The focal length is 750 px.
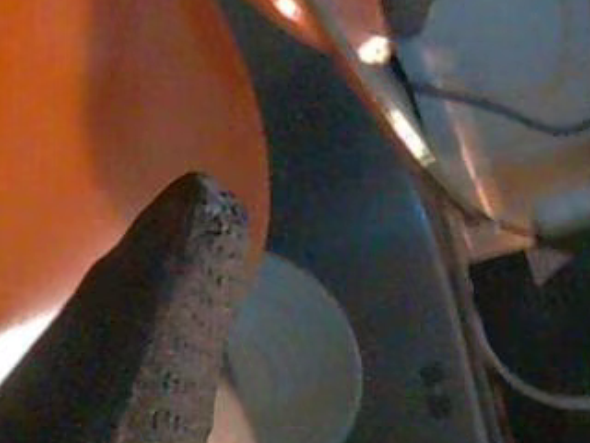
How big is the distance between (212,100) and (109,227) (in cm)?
5.9

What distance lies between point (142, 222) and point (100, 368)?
0.089ft

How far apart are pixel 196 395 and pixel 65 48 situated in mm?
107

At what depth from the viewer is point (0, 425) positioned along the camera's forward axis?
0.219 feet

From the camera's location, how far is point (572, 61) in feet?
2.16

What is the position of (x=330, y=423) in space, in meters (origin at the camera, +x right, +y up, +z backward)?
(0.026, -0.140, -0.530)

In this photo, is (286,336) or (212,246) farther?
(286,336)

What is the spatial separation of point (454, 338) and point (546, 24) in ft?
0.92

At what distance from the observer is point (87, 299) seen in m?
0.08

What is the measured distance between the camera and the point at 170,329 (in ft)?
0.24

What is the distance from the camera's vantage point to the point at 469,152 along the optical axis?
0.77m

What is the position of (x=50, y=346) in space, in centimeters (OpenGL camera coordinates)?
(-2.3, -1.2, -7.3)

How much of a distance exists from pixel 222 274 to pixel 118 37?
0.11 m

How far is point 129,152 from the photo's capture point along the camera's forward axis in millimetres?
173

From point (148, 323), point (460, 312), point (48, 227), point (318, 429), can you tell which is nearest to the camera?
point (148, 323)

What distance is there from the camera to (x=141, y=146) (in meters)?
0.18

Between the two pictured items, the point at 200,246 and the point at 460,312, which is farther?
the point at 460,312

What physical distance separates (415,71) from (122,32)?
495 mm

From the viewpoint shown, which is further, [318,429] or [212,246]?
[318,429]

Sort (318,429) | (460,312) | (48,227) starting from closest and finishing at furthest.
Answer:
(48,227) < (318,429) < (460,312)

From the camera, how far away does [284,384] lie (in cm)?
54.2

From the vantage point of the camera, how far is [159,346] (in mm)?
72

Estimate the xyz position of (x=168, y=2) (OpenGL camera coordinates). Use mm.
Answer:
(-34, 59, -201)
